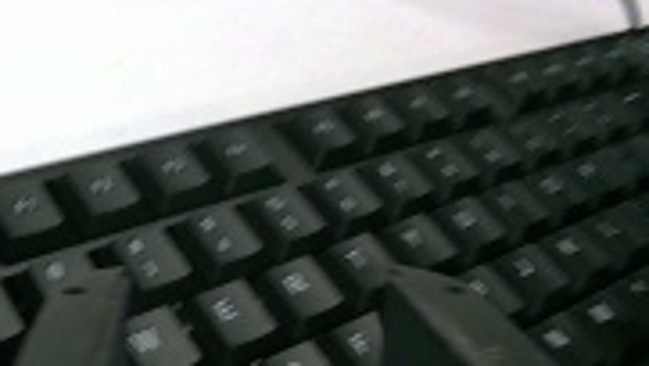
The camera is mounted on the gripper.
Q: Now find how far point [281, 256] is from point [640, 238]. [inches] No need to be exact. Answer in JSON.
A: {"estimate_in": 4}
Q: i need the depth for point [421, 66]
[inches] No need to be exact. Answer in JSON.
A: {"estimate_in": 12}
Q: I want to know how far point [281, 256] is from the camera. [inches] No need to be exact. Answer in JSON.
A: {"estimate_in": 7}
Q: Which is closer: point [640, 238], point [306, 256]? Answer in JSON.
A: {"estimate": "point [306, 256]"}
